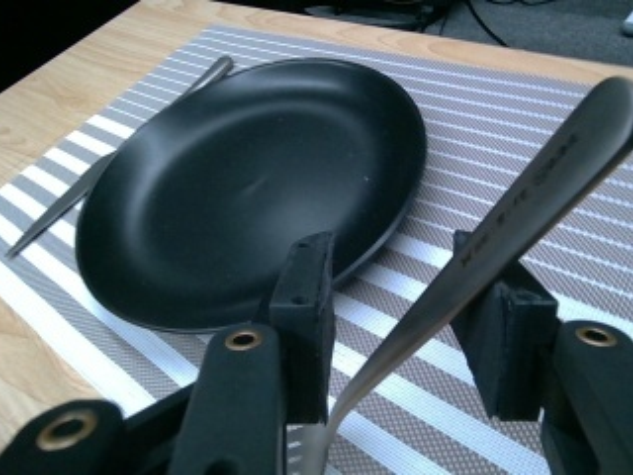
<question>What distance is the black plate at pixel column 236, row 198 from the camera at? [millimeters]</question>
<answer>269 mm or so.</answer>
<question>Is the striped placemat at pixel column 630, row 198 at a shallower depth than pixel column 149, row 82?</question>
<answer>yes</answer>
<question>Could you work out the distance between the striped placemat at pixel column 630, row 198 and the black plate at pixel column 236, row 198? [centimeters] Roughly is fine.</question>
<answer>Just about 22 cm.</answer>
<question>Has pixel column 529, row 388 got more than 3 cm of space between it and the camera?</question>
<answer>yes</answer>
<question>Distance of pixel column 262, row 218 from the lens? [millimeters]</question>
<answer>I'd say 253 mm.</answer>
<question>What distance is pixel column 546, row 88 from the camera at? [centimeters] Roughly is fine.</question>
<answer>26 cm or so.</answer>
